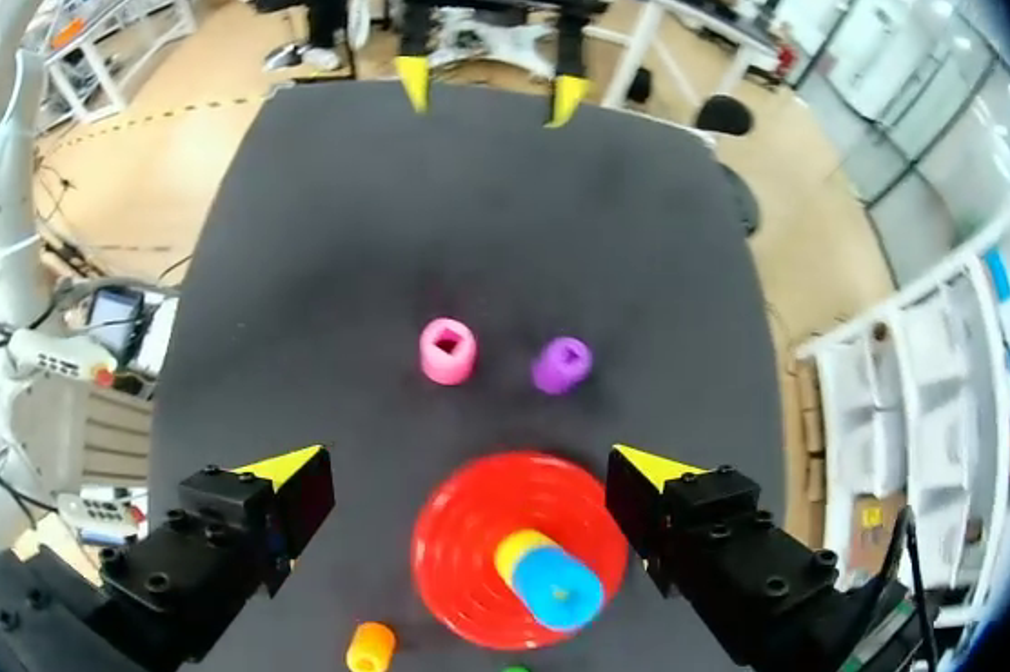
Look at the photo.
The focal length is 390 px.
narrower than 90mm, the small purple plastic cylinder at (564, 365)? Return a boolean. true
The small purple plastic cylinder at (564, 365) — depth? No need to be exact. 28cm, roughly.
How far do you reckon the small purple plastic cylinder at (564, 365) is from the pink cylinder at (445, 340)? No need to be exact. 9cm
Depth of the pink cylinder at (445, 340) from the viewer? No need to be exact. The camera is 28cm from the pink cylinder at (445, 340).
